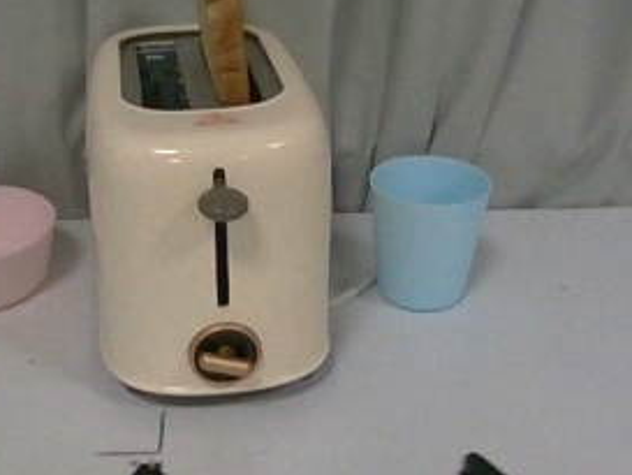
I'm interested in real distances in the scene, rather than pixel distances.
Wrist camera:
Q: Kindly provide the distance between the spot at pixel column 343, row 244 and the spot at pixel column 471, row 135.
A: 122 millimeters
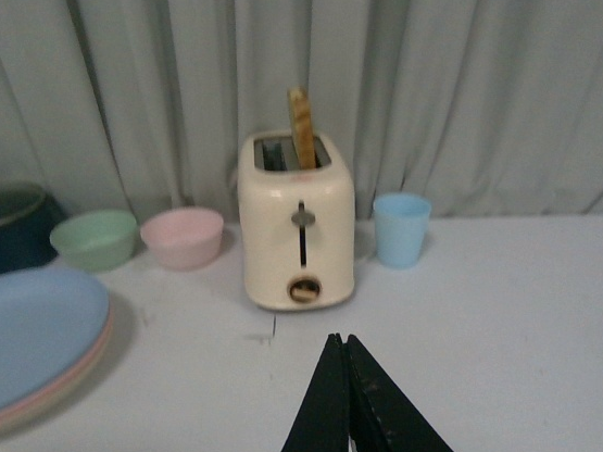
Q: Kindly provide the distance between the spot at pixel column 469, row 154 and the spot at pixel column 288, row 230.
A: 349 millimeters
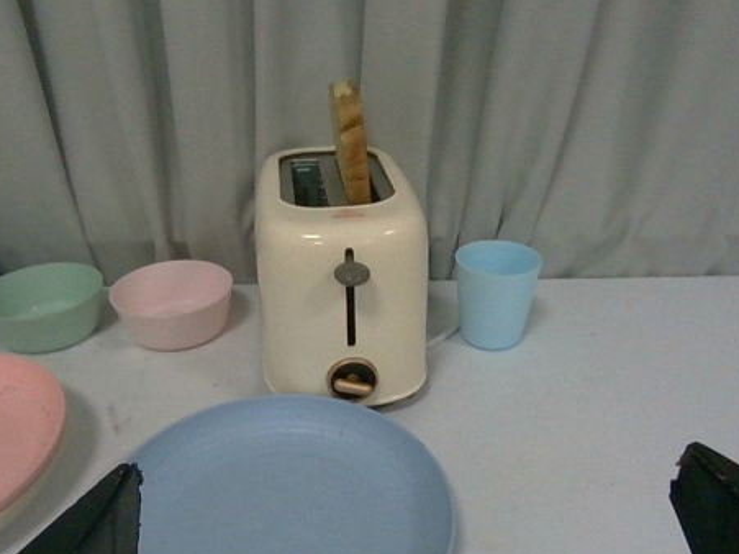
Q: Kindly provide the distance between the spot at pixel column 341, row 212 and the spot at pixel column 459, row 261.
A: 161 millimeters
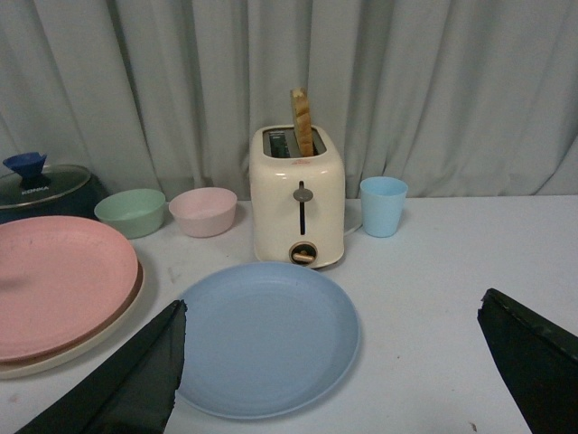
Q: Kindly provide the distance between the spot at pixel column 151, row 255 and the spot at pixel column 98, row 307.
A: 129 millimeters
